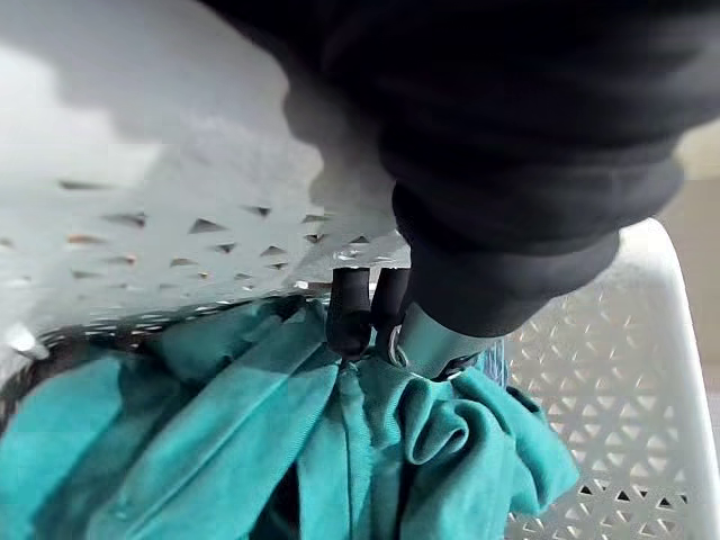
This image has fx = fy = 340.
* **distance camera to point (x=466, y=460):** 4.1 in
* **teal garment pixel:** (x=226, y=440)
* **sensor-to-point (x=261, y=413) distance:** 4.2 in
